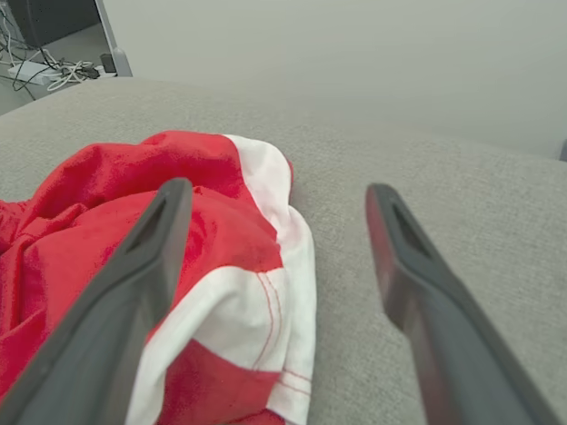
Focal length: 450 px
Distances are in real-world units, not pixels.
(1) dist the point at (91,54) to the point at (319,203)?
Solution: roughly 1861 mm
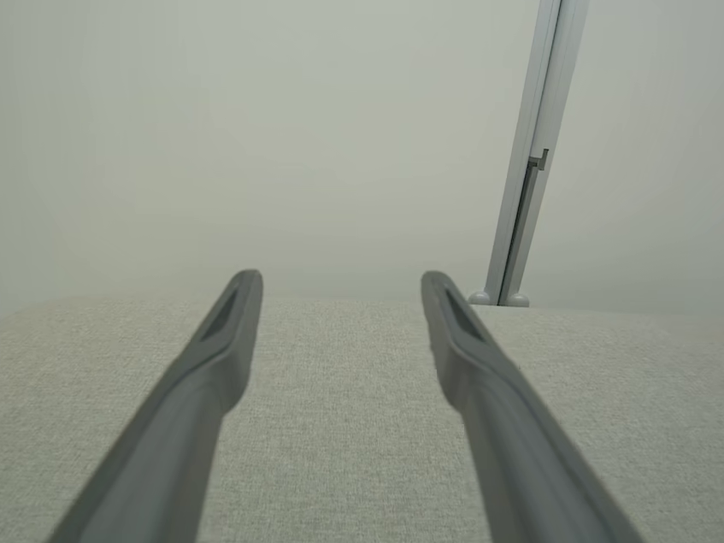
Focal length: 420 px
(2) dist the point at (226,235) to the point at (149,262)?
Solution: roughly 166 mm
